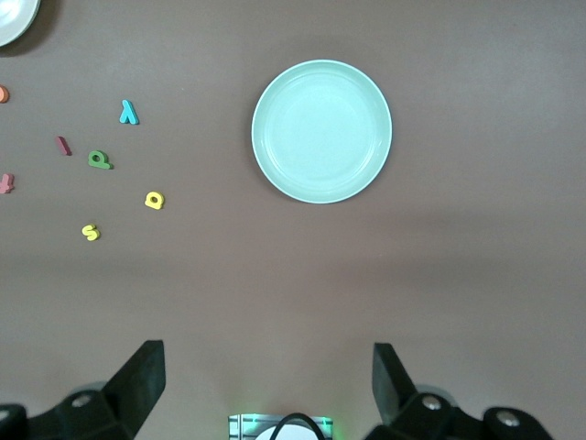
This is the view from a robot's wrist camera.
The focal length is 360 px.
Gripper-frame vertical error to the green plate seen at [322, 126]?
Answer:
up by 6.2 in
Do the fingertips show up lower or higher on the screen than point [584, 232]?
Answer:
lower
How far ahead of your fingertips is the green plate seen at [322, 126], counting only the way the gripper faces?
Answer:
14.8 in
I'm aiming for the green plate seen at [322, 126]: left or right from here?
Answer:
right
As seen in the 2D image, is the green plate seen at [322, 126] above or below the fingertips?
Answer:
above
